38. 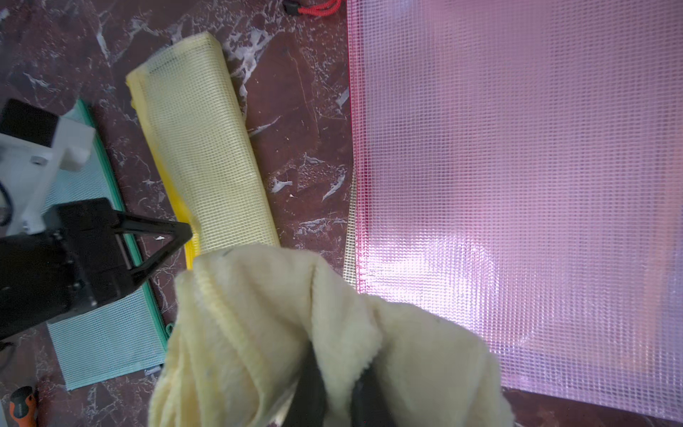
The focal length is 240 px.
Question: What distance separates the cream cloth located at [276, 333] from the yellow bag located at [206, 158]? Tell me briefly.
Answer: ~242 mm

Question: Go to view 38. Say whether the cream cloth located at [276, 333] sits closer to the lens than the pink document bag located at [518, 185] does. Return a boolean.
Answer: True

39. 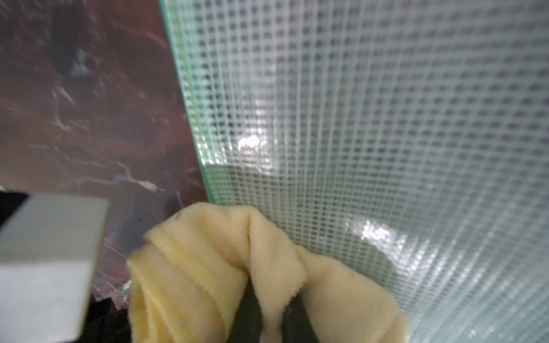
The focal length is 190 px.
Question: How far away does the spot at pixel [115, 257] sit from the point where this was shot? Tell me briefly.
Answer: Estimated at 165 mm.

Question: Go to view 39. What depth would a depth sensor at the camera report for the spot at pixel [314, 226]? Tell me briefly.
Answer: Around 82 mm.

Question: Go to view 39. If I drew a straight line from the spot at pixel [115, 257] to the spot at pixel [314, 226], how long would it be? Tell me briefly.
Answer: Estimated: 179 mm.

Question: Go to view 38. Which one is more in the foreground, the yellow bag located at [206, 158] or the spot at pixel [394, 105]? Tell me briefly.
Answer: the spot at pixel [394, 105]

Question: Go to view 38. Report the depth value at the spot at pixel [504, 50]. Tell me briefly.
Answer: Around 195 mm.

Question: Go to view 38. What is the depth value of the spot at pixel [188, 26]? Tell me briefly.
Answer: Somewhere near 277 mm.

